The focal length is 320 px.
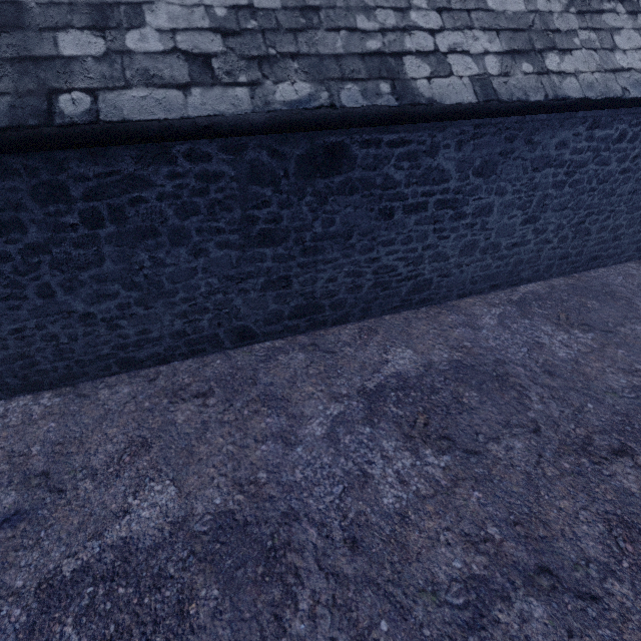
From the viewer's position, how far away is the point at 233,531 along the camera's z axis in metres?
2.85

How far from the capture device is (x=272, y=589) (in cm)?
252

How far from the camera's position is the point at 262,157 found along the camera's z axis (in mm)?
3359

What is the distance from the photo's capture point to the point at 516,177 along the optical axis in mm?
4480

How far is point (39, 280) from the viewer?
11.1 feet

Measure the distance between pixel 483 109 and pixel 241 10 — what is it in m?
2.72

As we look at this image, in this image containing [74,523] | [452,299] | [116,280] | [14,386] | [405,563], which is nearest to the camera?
[405,563]

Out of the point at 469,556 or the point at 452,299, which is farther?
the point at 452,299

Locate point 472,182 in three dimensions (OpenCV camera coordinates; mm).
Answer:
(2040, -1851, 4309)

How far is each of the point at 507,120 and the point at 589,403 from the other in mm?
3583

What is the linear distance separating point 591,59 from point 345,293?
426 centimetres

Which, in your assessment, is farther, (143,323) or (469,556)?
(143,323)

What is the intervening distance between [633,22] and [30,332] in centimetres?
865

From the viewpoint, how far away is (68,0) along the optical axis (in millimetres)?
2828

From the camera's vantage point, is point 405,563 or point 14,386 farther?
point 14,386

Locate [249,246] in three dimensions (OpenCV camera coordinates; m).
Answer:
(-0.86, -0.89, 3.88)

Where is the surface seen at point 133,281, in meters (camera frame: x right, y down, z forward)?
(-2.16, -0.45, 3.70)

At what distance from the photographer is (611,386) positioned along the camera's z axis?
4.02 m

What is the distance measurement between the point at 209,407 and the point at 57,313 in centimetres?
201

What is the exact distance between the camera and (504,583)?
8.27ft

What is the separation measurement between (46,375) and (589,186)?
8196mm

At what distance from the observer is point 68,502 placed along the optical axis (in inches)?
121

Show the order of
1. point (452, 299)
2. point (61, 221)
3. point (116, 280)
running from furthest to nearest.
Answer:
point (452, 299) → point (116, 280) → point (61, 221)
